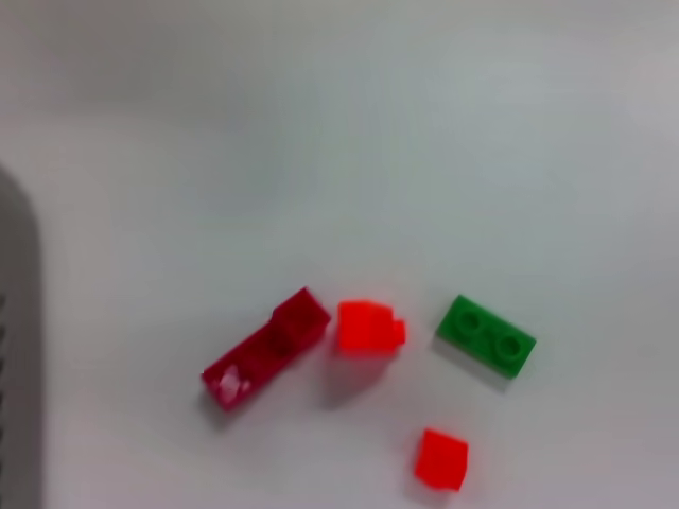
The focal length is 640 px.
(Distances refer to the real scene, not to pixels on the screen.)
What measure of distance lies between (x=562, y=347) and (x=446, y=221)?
62 millimetres

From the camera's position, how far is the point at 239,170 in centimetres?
25.6

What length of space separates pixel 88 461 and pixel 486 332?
0.148m

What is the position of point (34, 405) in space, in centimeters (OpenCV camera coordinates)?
(-10.2, 5.1, 22.5)

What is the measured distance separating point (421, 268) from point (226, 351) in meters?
0.079

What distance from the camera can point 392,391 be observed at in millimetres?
232

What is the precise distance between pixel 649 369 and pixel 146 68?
225 millimetres

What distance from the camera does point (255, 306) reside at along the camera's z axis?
24.2cm

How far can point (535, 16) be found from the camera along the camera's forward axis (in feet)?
0.865

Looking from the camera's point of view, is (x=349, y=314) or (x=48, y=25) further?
(x=48, y=25)

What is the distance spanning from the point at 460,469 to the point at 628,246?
0.102m

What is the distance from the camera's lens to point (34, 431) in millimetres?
221

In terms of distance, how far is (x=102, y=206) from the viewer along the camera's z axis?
25.5 cm

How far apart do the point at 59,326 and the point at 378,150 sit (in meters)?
0.138

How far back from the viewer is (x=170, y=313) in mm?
244

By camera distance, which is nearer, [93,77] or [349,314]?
[349,314]

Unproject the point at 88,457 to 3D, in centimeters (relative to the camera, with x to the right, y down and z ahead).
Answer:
(-8.7, 7.1, 23.2)

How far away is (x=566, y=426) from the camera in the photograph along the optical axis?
0.742ft

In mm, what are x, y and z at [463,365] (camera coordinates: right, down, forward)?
(47, 38, 233)

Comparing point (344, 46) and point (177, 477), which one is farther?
point (344, 46)

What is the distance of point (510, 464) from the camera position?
0.224 metres
